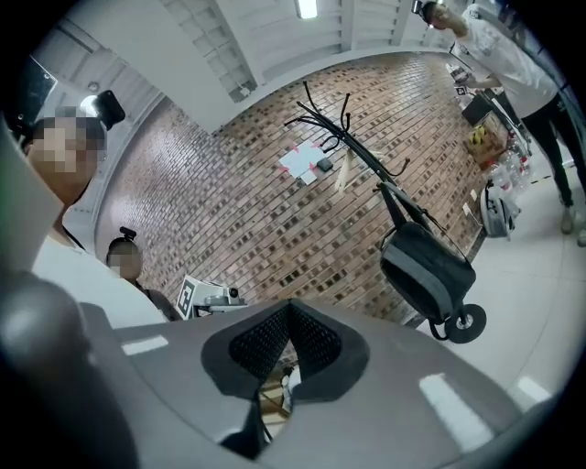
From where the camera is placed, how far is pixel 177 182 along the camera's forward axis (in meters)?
1.166

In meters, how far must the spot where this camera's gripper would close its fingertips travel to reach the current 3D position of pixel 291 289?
0.878

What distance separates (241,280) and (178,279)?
2.481ft

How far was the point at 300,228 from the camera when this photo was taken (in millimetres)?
929

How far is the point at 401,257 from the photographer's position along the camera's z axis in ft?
1.544

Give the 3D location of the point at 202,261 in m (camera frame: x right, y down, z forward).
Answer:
(-0.770, 0.247, 1.046)

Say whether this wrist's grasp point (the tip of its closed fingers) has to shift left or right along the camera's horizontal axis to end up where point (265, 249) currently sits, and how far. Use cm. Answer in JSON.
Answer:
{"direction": "left", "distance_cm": 18.4}

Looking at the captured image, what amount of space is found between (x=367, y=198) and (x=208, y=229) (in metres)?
1.250

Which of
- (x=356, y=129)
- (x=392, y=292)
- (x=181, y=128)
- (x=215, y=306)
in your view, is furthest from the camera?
(x=181, y=128)

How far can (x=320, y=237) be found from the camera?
90.4 cm

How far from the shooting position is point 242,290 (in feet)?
3.195

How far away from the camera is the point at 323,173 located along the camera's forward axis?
0.924 m

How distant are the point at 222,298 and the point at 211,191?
115.1 centimetres

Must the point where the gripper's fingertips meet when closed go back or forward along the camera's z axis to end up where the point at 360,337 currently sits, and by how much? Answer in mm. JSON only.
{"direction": "back", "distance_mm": 52}

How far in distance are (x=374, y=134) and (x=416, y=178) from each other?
0.471 meters

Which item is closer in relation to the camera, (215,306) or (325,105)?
(215,306)

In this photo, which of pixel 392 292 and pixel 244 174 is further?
pixel 244 174

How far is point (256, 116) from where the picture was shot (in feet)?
3.470

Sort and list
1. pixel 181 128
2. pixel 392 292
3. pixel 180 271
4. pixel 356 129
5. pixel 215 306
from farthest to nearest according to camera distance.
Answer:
pixel 181 128, pixel 180 271, pixel 356 129, pixel 392 292, pixel 215 306

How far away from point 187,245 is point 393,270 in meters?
1.507

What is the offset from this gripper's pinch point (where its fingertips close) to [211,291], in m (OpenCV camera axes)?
(-0.121, 0.041, 0.084)

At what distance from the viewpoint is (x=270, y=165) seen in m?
0.995

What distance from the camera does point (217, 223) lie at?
1039 millimetres

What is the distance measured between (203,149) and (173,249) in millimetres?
1047

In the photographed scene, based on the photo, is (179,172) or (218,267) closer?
(218,267)

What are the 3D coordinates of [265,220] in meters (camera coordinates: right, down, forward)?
(-0.194, -0.087, 0.972)

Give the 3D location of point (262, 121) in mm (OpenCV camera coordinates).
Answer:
(-279, -1009, 1042)
